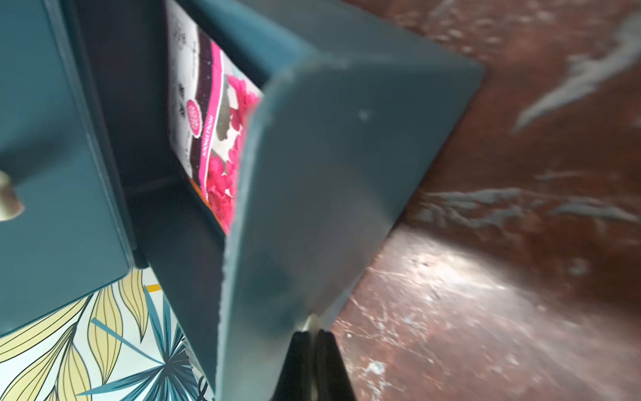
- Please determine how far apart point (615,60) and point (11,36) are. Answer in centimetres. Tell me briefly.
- Just about 18.0 cm.
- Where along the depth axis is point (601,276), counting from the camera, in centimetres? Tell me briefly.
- Approximately 7.5 cm.
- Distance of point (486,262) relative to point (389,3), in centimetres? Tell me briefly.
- Looks like 8.9 cm.
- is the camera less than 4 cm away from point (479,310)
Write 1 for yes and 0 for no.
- 0
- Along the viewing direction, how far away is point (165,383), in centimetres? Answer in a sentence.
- Point (165,383) sits about 64.9 cm away.
